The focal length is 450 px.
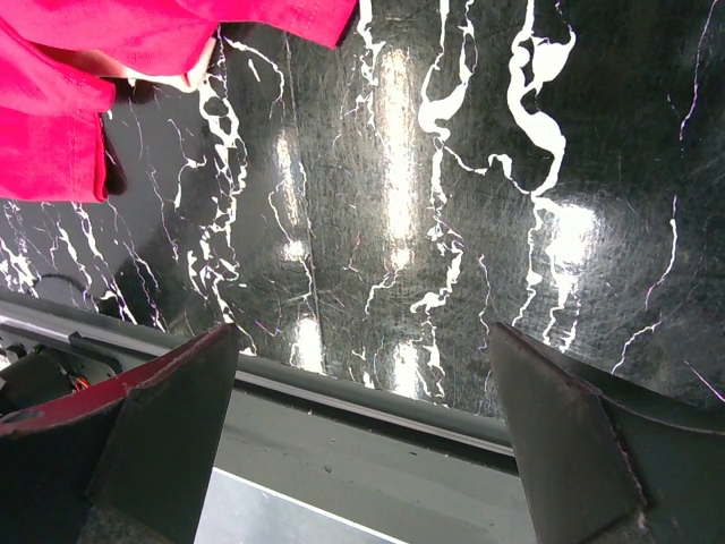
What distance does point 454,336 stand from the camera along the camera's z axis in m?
0.25

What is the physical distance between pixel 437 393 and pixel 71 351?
1.253ft

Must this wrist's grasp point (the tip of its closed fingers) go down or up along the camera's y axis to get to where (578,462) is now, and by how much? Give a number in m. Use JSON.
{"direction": "down", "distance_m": 0.018}

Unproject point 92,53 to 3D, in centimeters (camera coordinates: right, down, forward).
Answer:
(-15.1, -12.2, 24.1)

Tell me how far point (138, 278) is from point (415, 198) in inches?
9.78

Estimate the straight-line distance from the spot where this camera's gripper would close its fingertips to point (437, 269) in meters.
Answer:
0.10

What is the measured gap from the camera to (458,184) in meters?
0.21

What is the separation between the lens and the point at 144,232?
12.81 inches

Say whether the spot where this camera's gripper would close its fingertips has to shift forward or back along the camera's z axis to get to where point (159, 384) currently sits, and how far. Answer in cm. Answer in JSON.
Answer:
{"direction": "back", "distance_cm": 5.4}

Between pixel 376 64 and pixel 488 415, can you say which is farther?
pixel 488 415

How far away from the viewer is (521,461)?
12.2 cm

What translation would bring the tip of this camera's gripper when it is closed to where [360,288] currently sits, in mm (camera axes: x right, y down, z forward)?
(-2, -12, 117)

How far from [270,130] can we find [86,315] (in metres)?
0.31

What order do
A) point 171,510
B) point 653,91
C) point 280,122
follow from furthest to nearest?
point 280,122
point 653,91
point 171,510

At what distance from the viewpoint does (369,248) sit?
0.25m

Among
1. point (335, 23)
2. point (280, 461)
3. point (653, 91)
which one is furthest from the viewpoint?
point (280, 461)

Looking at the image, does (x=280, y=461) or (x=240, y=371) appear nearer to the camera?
(x=240, y=371)

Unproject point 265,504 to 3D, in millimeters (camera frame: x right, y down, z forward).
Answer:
(-102, 229, 443)

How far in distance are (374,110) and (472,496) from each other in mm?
264

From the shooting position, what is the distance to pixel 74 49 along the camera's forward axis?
0.728ft

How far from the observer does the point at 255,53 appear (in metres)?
0.22

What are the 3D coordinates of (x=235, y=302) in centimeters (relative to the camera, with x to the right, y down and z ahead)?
(-9.5, 1.8, 31.9)

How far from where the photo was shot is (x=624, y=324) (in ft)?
0.69

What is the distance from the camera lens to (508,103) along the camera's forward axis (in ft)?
0.61

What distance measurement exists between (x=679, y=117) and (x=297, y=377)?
0.28m

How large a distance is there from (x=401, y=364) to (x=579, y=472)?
0.639 feet
